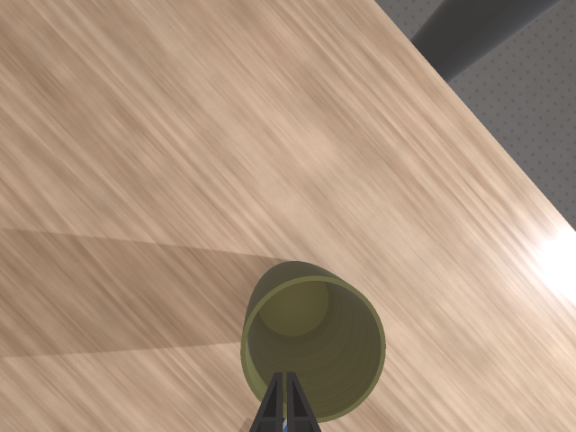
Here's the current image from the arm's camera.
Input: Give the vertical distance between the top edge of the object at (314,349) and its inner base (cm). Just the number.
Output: 11.5
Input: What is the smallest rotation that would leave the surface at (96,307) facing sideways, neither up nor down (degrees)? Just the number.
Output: 90
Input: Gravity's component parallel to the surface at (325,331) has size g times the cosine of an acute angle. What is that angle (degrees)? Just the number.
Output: 6
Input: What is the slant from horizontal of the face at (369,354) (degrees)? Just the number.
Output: 90
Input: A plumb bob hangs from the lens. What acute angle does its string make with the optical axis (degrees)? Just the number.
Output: 5
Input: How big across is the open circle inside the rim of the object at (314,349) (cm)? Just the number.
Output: 7.2
